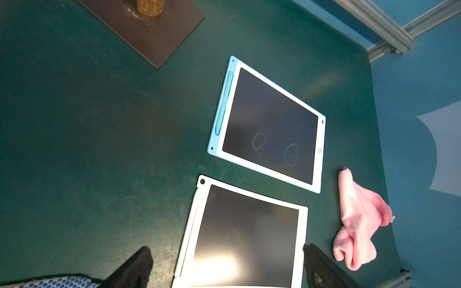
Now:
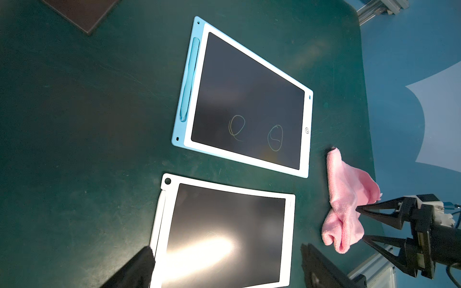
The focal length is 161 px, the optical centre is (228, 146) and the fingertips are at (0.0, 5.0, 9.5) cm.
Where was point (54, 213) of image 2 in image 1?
[121, 196]
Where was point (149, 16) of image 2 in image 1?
[198, 55]
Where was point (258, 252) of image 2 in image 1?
[272, 256]
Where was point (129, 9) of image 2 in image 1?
[185, 51]
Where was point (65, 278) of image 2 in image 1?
[123, 248]
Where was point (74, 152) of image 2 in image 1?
[139, 152]
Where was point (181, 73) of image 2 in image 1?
[217, 97]
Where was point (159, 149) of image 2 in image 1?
[197, 155]
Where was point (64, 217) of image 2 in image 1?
[127, 200]
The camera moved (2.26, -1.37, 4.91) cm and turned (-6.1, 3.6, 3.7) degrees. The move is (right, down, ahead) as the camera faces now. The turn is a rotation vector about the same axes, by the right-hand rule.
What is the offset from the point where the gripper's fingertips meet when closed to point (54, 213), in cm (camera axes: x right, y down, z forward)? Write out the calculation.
Match in image 1: (121, 196)
Lens distortion: small
Corrected for the turn = (121, 196) rotated by (6.1, -3.6, -3.7) degrees = (112, 187)
Disparity in x = 112 - 54 = 58 px
Pixels from centre = 112 - 228 = -116 px
Depth = (focal length × move right - pixels from centre × move ahead) / disparity = (161 × 2.26 - (-116) × 4.91) / 58 = (363.86 - (-569.56)) / 58 = 933.42 / 58 = 16.1 cm
Right of the camera ≈ -17.5 cm
Down from the camera ≈ 6.3 cm
From the fingertips = (right, down, depth) - fingertips = (-17.5, 6.3, 16.1) - (0.0, 5.0, 9.5) = (-17.5, 1.3, 6.6) cm
Is that point where the fingertips would close? no
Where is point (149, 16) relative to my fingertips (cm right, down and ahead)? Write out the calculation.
Match in image 1: (198, 55)
Lens distortion: small
Corrected for the turn = (198, 55) rotated by (6.1, -3.6, -3.7) degrees = (178, 32)
Disparity in x = 178 - 149 = 29 px
Pixels from centre = 178 - 228 = -50 px
Depth = (focal length × move right - pixels from centre × move ahead) / disparity = (161 × 2.26 - (-50) × 4.91) / 29 = (363.86 - (-245.5)) / 29 = 609.36 / 29 = 21.0 cm
Right of the camera ≈ -10.4 cm
Down from the camera ≈ -16.0 cm
From the fingertips = (right, down, depth) - fingertips = (-10.4, -16.0, 21.0) - (0.0, 5.0, 9.5) = (-10.4, -21.0, 11.5) cm
Is that point where the fingertips would close? no
